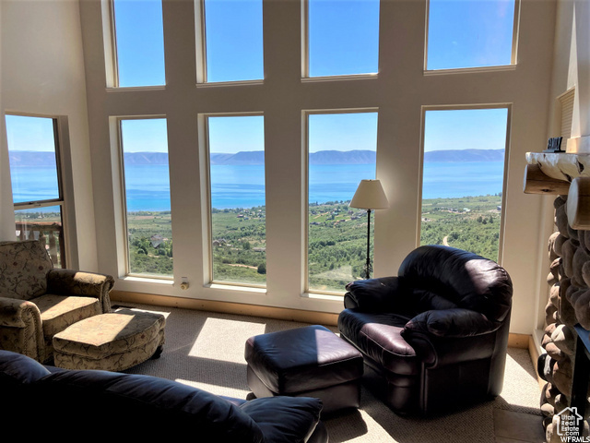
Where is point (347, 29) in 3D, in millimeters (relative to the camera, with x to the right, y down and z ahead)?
(520, -1911, 4312)

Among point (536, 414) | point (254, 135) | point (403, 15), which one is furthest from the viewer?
point (254, 135)

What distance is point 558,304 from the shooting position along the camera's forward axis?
8.14ft

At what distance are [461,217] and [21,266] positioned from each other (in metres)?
4.22

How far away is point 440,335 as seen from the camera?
9.38 feet

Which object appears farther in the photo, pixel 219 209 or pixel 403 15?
pixel 219 209

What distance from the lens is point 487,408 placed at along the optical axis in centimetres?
311

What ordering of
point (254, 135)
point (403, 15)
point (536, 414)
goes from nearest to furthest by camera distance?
point (536, 414), point (403, 15), point (254, 135)

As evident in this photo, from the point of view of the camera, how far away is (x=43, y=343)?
11.7 ft

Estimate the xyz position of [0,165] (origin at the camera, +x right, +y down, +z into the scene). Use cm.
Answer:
(-284, -54, 416)

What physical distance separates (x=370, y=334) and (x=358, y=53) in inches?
108

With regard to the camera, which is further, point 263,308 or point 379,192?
point 263,308

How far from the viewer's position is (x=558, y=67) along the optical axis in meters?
3.47

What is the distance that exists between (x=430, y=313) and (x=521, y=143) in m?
1.91

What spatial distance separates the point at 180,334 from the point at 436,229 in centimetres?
281

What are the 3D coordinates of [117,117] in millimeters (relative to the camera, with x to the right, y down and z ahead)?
(-2136, -1248, 5195)

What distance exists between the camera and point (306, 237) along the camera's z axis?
475 centimetres

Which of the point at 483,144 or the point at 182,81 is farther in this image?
the point at 182,81

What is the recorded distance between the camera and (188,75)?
4777mm

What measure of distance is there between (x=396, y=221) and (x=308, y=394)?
203 cm

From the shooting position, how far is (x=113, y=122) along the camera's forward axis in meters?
5.18

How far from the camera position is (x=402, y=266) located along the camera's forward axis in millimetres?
3916

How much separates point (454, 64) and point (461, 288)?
7.01ft
